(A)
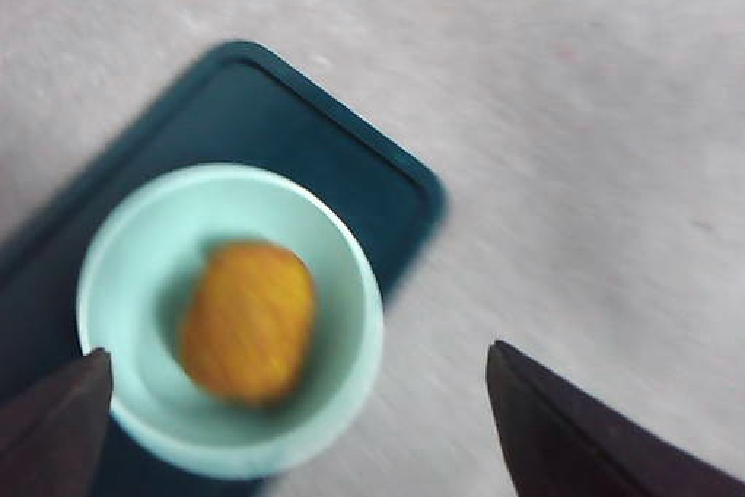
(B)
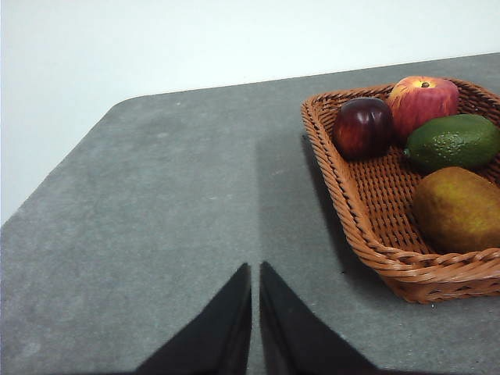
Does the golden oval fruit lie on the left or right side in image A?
left

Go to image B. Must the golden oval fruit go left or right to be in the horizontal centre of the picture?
left

